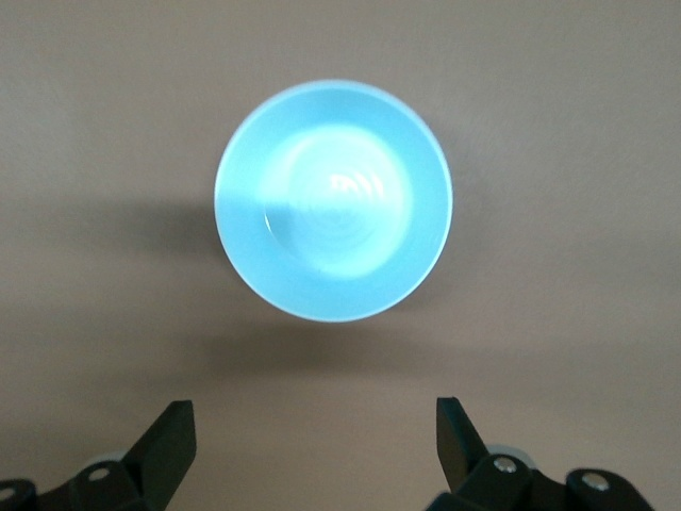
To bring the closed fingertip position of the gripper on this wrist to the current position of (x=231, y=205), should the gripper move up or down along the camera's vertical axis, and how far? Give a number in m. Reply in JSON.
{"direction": "up", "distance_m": 0.087}

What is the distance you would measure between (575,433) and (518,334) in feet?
0.268

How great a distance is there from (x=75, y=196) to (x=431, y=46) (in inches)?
9.15

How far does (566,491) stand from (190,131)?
0.245m

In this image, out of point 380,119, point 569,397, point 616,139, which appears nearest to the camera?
point 380,119

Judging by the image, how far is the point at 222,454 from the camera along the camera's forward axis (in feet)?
0.913

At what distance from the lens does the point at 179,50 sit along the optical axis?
0.779 feet

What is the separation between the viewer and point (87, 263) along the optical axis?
25.8cm

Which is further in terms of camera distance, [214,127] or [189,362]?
[189,362]

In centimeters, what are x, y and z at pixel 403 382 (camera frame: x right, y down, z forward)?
(4.0, 8.2, 26.9)

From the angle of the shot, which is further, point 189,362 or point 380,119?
point 189,362

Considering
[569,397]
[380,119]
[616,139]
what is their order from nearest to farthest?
[380,119] → [616,139] → [569,397]

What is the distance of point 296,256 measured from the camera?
0.253 meters

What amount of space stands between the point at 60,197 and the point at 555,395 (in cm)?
34.0

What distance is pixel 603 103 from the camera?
0.787 feet

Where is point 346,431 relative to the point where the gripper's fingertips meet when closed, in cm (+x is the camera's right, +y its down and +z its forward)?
(1.3, 5.7, 11.1)

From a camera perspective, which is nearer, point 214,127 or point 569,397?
point 214,127

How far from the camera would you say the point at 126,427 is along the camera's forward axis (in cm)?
27.6

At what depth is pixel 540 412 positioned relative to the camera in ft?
0.891

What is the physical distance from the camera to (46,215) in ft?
0.831

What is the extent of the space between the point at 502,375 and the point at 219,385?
0.186 metres

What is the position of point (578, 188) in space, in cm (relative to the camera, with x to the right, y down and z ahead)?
(14.3, -4.1, 24.8)

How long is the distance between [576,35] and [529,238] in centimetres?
11.9

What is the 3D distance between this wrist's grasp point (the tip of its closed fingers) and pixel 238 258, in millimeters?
92

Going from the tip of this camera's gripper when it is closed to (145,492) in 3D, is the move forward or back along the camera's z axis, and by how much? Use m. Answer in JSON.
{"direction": "back", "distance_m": 0.052}

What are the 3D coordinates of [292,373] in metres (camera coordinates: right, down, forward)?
(-0.033, 0.076, 0.269)

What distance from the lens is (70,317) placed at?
264mm
